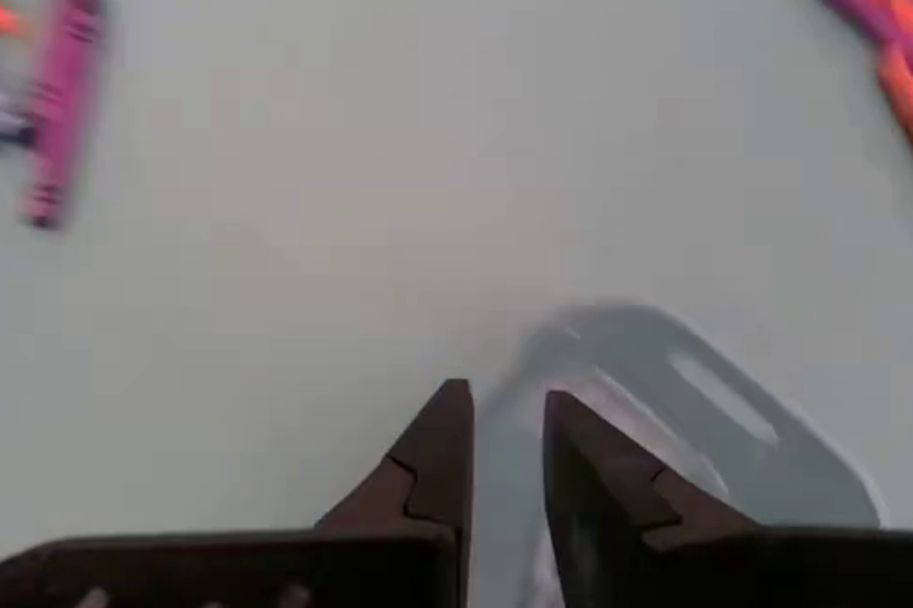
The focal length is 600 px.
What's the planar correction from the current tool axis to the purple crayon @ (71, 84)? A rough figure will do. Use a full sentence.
The alignment correction needed for the purple crayon @ (71, 84) in the gripper frame is 5 in to the left and 2 in up.

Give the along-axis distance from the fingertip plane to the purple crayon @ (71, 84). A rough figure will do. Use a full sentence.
The forward offset of the purple crayon @ (71, 84) from the gripper's fingertips along the approach axis is 4 in.

